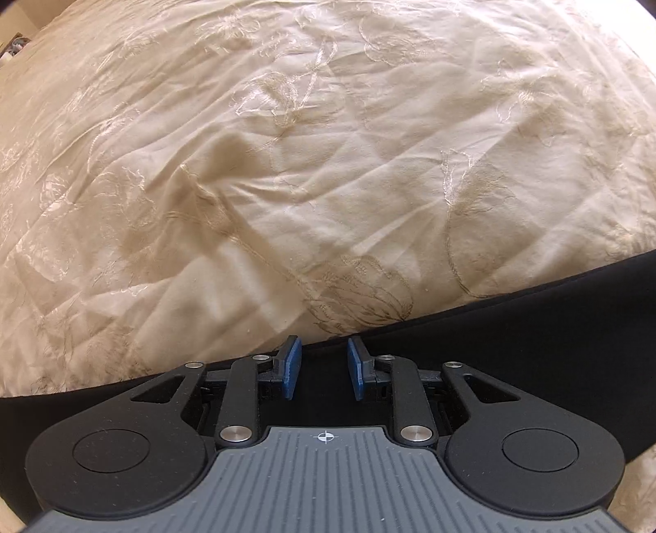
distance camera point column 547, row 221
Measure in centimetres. Roughly 14.2 cm from the viewpoint.
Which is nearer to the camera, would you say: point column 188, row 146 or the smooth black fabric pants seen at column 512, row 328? Closer: the smooth black fabric pants seen at column 512, row 328
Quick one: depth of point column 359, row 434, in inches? I'd estimate 2.4 in.
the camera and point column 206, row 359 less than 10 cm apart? Nope
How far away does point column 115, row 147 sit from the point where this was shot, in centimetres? Point column 115, row 147 sits about 19.3 cm away.
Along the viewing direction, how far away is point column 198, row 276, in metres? I'd say 0.167 m.
